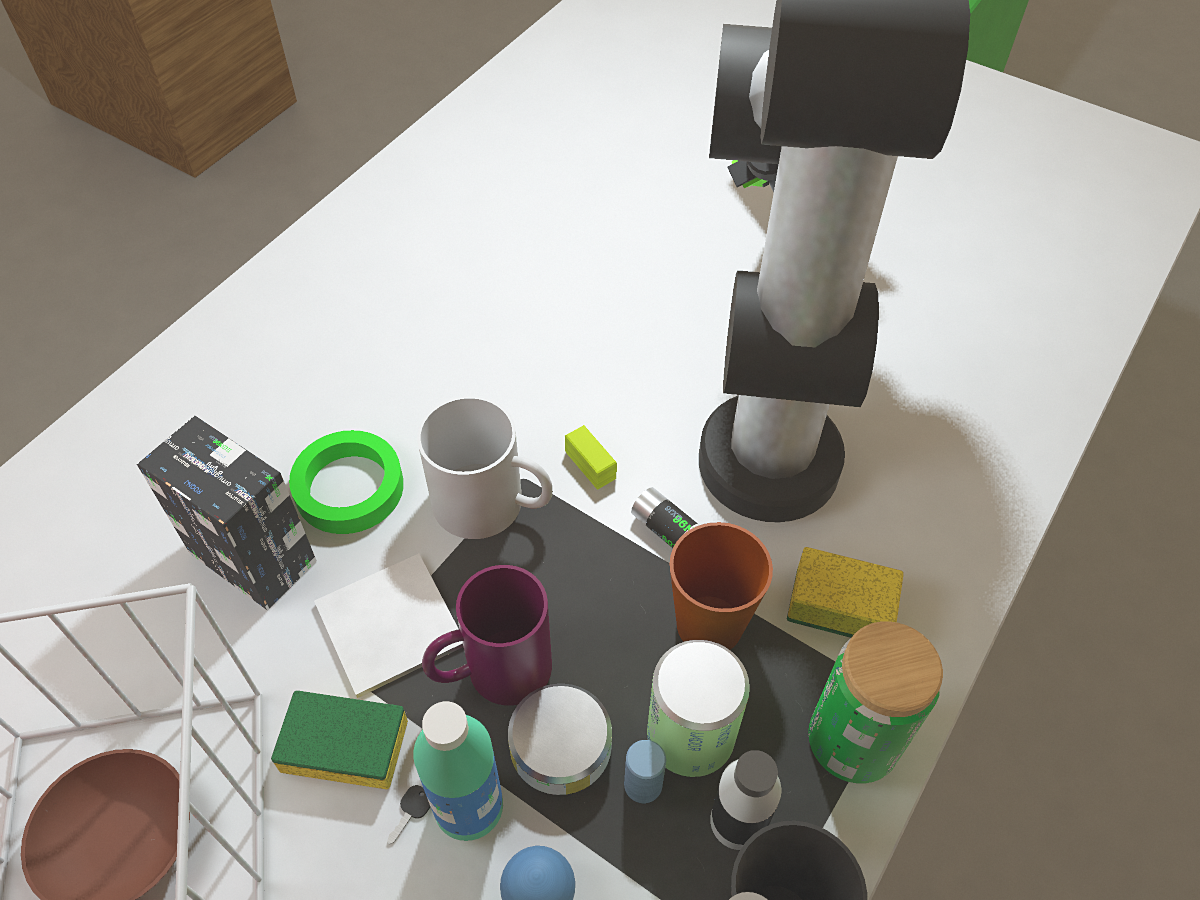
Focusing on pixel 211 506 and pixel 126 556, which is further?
pixel 126 556

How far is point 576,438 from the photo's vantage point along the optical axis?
105.1cm

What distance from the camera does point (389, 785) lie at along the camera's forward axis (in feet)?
2.87

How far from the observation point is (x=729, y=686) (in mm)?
815

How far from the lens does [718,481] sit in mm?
1021

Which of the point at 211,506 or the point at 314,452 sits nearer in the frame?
the point at 211,506

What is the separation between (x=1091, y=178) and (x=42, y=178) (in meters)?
2.18

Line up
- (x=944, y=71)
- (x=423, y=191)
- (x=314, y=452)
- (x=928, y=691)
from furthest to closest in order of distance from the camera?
(x=423, y=191), (x=314, y=452), (x=928, y=691), (x=944, y=71)

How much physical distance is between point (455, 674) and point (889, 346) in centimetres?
59.1

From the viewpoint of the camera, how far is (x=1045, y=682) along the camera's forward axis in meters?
1.72

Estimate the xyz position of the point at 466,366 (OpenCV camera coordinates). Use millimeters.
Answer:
(-142, -89, 1144)

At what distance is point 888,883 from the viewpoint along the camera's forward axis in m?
1.54

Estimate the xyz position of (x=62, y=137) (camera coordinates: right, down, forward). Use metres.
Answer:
(-1.254, -0.729, 2.503)

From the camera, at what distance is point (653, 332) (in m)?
1.17

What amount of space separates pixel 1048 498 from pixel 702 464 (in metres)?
0.34

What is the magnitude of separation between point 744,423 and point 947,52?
0.40 m

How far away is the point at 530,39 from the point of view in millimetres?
1494

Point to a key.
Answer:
[411, 809]
